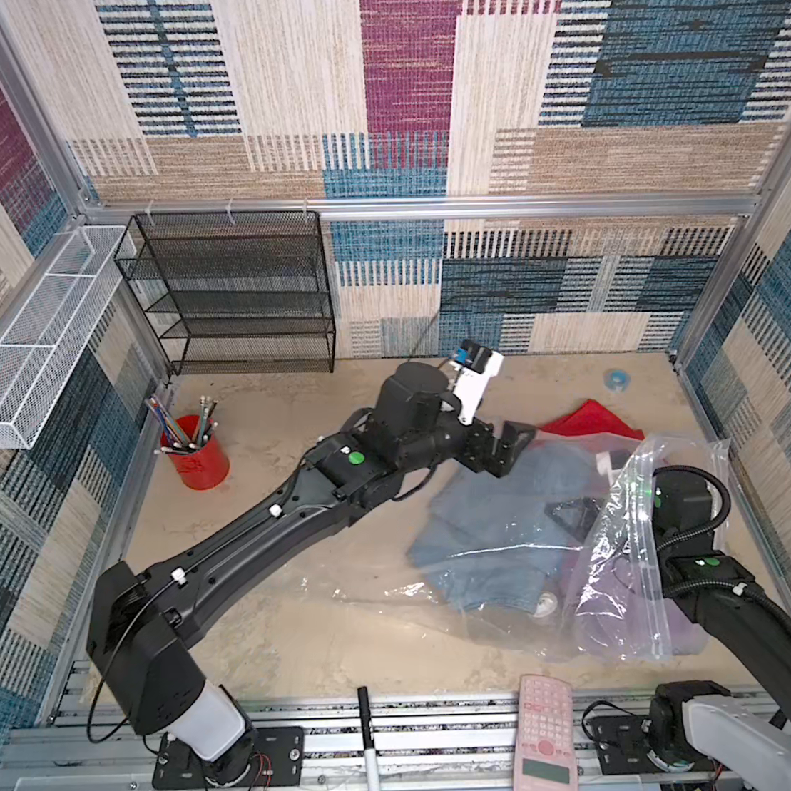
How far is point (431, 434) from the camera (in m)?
0.561
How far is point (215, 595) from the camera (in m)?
0.437
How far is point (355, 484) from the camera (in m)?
0.516
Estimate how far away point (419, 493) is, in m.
0.660
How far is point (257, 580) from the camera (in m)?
0.470
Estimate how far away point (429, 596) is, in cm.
80.7
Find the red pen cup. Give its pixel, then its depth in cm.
(205, 466), 98.3 cm
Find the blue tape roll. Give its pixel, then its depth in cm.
(617, 379), 118.8 cm
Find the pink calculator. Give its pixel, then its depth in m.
(544, 716), 0.766 m
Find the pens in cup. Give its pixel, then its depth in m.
(179, 444), 0.893 m
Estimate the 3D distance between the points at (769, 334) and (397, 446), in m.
0.809
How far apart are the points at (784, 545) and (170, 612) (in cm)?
101.1
